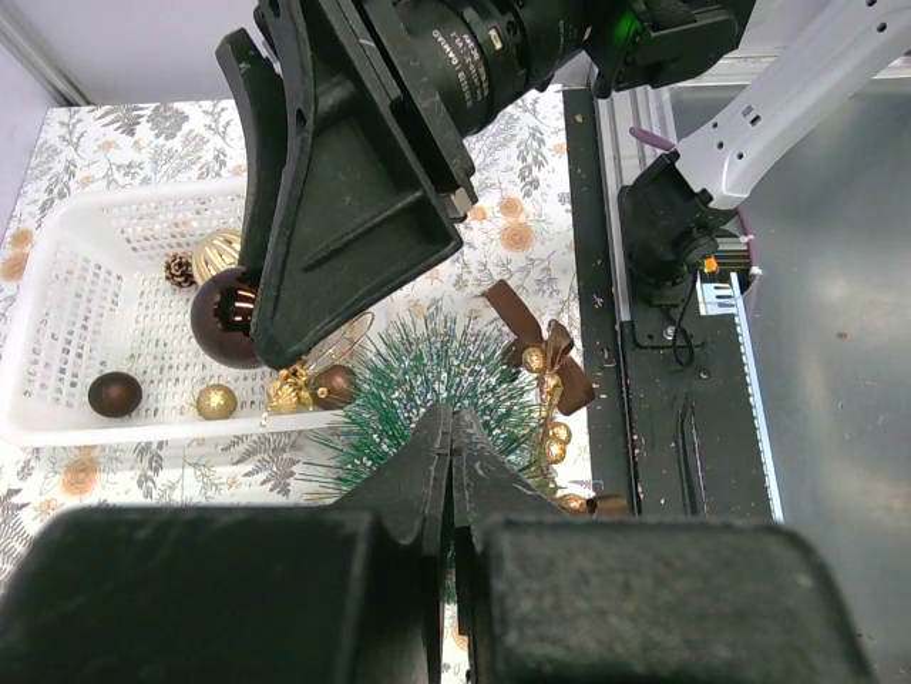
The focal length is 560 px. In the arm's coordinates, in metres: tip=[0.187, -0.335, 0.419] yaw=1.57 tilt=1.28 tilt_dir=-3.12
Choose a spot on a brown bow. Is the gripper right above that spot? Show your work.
Brown bow: at (577, 395)
Where the gripper would land: (485, 542)
Gap right in the picture ~ 0.060 m
Gap up in the picture ~ 0.063 m
Picture right, in the arm's axes = (cos(yaw), sin(yaw)) = (cos(1.57), sin(1.57)) = (0.001, 1.000)
Picture up, in the arm's axes = (-sin(yaw), cos(yaw)) = (-1.000, 0.001)
Move = gap right * picture right + gap up * picture up = 0.060 * (0.001, 1.000) + 0.063 * (-1.000, 0.001) = (-0.063, 0.060) m
New position = tip + move = (0.187, -0.335) + (-0.063, 0.060) = (0.124, -0.275) m
Length of the move = sqrt((-0.063)**2 + 0.060**2) = 0.087 m
Lined up (within 0.02 m)? 0.087 >= 0.02, so no
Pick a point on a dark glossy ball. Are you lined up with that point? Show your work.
Dark glossy ball: at (225, 298)
Where the gripper would land: (485, 542)
Gap right in the picture ~ -0.079 m
Gap up in the picture ~ 0.048 m
Picture right, in the arm's axes = (cos(yaw), sin(yaw)) = (cos(1.57), sin(1.57)) = (0.001, 1.000)
Picture up, in the arm's axes = (-sin(yaw), cos(yaw)) = (-1.000, 0.001)
Move = gap right * picture right + gap up * picture up = -0.079 * (0.001, 1.000) + 0.048 * (-1.000, 0.001) = (-0.048, -0.079) m
New position = tip + move = (0.187, -0.335) + (-0.048, -0.079) = (0.139, -0.414) m
Length of the move = sqrt((-0.048)**2 + (-0.079)**2) = 0.092 m
Lined up (within 0.02 m)? 0.092 >= 0.02, so no
